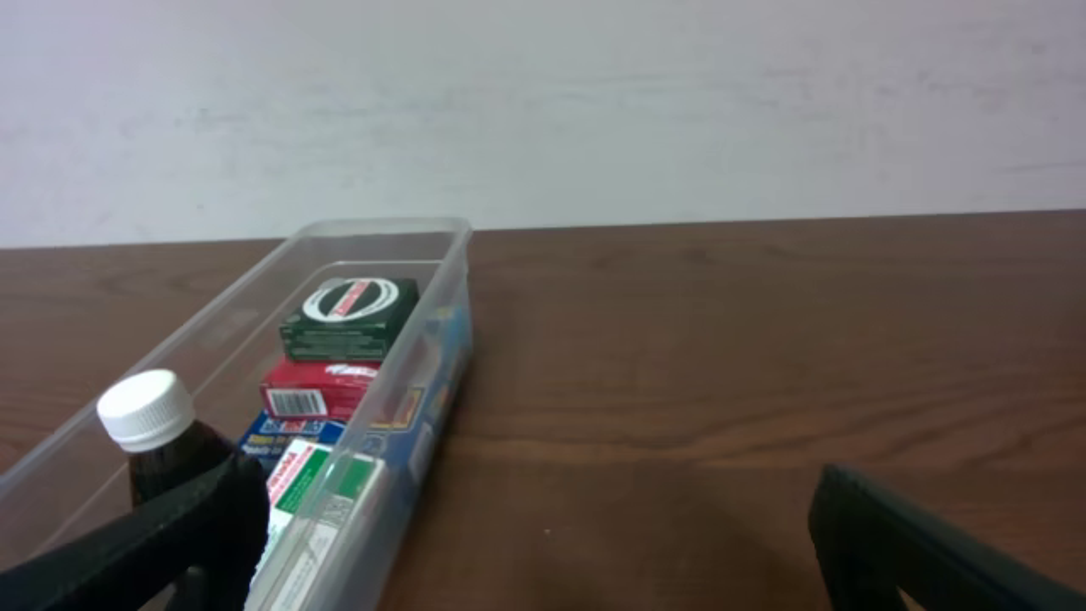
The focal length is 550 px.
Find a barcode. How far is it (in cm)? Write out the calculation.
Position in the image: (292, 401)
Edges: (270, 403), (323, 403)
Size in pixels = 323 - 270 = 53 px
Real size ≈ 3.1 cm
Distance from the camera = focal length * real size / size in pixels = 550 * 3.1 / 53 = 32.2 cm
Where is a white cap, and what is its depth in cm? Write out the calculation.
Position in the image: (145, 406)
Edges: (128, 378), (165, 443)
Size in pixels = sqrt((165 - 128)^2 + (443 - 378)^2) = 75 px
Real size ≈ 3.1 cm
Distance from the camera = focal length * real size / size in pixels = 550 * 3.1 / 75 = 22.7 cm
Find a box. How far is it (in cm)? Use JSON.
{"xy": [345, 325], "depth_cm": 29.7}
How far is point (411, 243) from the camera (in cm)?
39.6
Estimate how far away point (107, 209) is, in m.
0.66
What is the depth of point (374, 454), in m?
0.26
